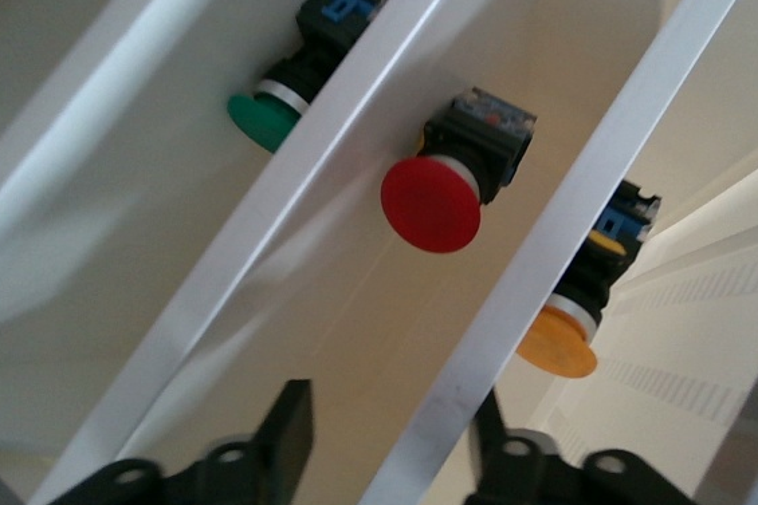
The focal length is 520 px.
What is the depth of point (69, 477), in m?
0.123
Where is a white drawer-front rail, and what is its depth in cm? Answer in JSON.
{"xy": [621, 165], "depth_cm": 12.8}
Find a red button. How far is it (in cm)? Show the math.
Pixel: (431, 204)
Opposite edges: (392, 167), (468, 243)
Span in pixels = √((468 - 392)² + (243 - 167)²) = 107 px
Physical span ≈ 3.9 cm
Depth = focal length · physical span / span in pixels = 520 · 3.9 / 107 = 19.0 cm
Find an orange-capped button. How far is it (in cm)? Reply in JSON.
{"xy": [557, 350], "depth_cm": 18.2}
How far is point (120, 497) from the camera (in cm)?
9.9
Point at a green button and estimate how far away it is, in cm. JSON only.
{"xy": [264, 121], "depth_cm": 20.4}
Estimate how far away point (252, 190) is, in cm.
13.4
